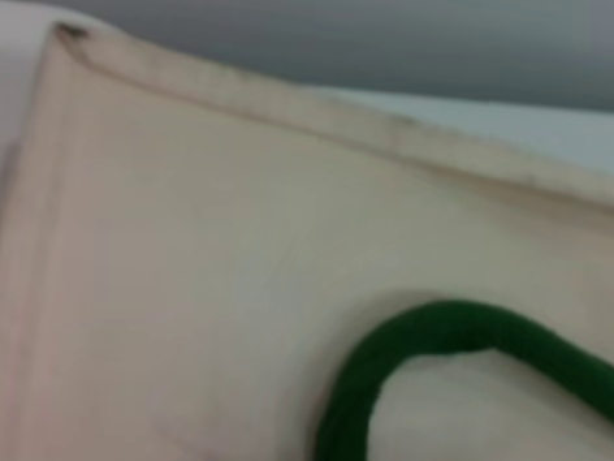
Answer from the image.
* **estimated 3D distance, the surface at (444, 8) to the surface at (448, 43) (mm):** 26
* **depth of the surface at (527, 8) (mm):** 412
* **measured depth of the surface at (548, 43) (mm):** 437
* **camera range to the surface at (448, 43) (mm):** 426
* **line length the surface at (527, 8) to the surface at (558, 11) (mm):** 18
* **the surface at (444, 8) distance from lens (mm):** 404
